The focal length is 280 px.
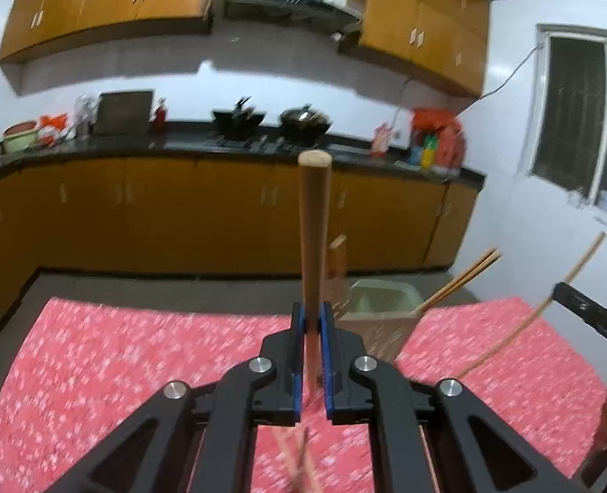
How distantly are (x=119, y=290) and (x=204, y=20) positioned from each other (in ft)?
5.118

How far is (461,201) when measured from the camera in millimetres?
1734

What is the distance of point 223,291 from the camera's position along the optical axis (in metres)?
1.483

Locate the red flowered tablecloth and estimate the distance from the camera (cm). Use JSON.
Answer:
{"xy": [133, 377], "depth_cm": 29.9}

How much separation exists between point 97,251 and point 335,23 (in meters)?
1.914

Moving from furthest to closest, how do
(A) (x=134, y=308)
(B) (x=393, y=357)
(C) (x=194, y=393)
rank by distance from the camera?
(A) (x=134, y=308) > (B) (x=393, y=357) > (C) (x=194, y=393)

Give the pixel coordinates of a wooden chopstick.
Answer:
[314,238]

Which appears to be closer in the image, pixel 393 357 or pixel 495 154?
pixel 393 357

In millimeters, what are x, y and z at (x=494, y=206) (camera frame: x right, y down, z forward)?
(1372, -285, 1628)

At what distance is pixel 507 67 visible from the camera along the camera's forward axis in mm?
1284

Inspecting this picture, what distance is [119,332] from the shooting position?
358mm

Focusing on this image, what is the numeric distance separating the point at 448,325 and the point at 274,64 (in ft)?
5.824

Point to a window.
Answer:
(601, 130)

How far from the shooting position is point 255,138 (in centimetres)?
148.6

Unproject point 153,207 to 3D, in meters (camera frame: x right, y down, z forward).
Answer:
(-0.753, -0.194, 1.238)

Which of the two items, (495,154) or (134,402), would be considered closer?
(134,402)

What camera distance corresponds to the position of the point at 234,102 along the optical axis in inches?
62.59

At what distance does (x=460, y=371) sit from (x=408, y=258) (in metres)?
1.525

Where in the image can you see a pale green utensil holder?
(381,310)

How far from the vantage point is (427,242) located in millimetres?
1826

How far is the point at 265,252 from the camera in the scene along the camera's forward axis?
153.0 cm
